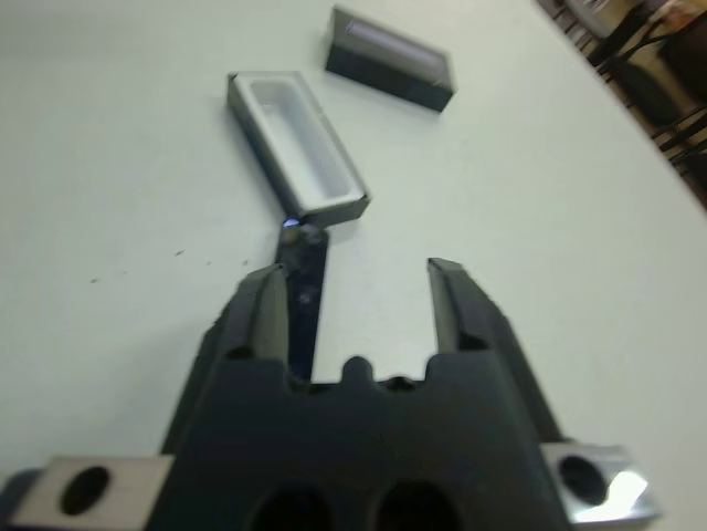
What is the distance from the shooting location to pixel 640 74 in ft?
5.813

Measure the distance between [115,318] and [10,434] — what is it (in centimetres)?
5.4

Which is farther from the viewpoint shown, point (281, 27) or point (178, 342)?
point (281, 27)

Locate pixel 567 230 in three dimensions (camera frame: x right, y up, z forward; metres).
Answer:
(0.188, 0.049, 0.304)

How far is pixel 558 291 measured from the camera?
10.39 inches

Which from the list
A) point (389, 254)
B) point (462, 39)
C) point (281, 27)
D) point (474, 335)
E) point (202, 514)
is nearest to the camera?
point (202, 514)

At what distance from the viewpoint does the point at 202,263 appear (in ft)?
0.547

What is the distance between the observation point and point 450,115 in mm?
308

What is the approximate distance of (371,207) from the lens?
0.225 m

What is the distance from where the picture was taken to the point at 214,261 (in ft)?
0.556

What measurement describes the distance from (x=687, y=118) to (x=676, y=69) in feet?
0.982

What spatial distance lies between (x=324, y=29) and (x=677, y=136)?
2.368m

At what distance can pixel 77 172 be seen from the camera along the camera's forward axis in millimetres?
161

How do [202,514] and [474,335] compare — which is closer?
[202,514]

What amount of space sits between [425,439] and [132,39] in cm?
28.8

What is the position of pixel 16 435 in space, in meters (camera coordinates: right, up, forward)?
(-0.130, -0.056, 0.116)

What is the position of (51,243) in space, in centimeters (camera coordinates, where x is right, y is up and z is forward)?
(-14.1, 1.8, 14.5)

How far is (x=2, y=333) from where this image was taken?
126 mm

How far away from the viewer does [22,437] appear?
11.6cm

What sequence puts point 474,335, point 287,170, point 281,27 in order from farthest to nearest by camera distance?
point 281,27 → point 287,170 → point 474,335

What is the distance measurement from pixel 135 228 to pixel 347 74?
20.1cm

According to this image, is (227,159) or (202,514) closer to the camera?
(202,514)

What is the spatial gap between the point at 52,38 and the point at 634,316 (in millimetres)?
474
